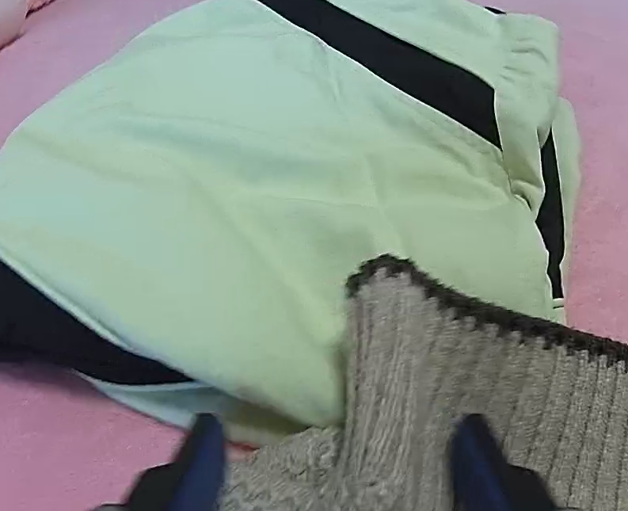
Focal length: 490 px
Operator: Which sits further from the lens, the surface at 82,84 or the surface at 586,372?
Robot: The surface at 82,84.
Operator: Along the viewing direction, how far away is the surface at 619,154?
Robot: That's 24.5 cm.
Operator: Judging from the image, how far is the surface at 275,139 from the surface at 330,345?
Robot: Roughly 10.1 cm.
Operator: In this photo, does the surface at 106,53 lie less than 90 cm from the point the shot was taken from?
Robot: yes
